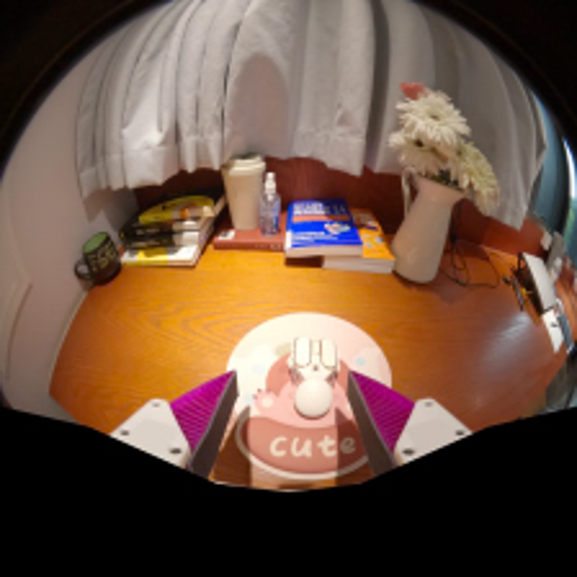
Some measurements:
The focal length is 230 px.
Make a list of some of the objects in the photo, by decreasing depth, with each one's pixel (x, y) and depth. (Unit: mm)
1. red book: [227, 238]; 469 mm
2. blue book: [315, 227]; 453 mm
3. orange book: [377, 256]; 419 mm
4. clear spray bottle: [269, 199]; 415 mm
5. white paper cup: [243, 176]; 390 mm
6. white vase: [418, 245]; 382 mm
7. white flower: [413, 153]; 261 mm
8. white ball: [312, 397]; 239 mm

